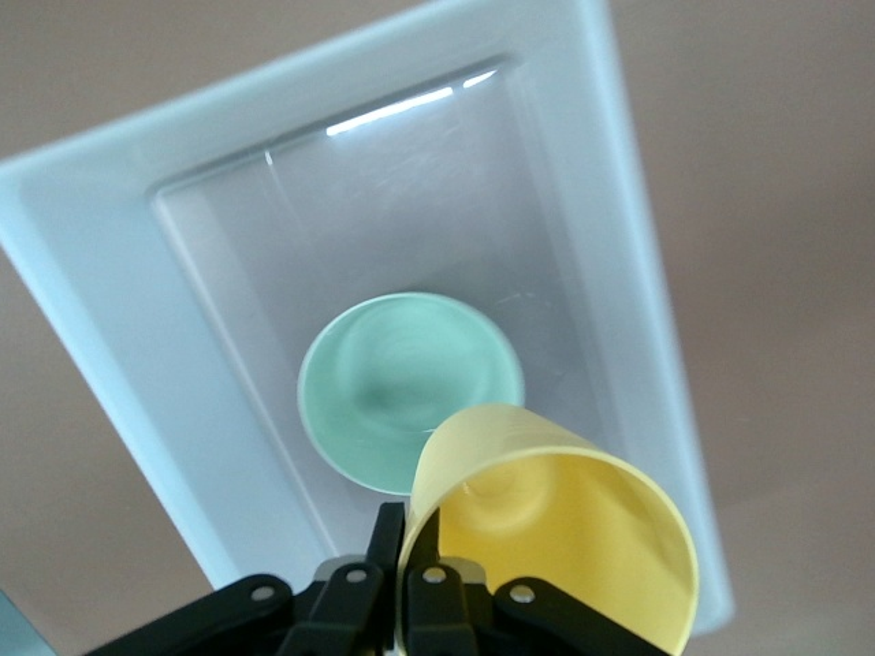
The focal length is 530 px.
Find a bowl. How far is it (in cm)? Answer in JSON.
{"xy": [397, 390], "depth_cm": 34.2}
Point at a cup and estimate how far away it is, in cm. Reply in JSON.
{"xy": [574, 533], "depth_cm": 20.1}
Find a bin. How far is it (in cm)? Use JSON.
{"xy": [110, 342], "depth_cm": 24.3}
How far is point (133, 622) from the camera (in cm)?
40.1
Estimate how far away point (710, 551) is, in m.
0.374
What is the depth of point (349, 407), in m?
0.344
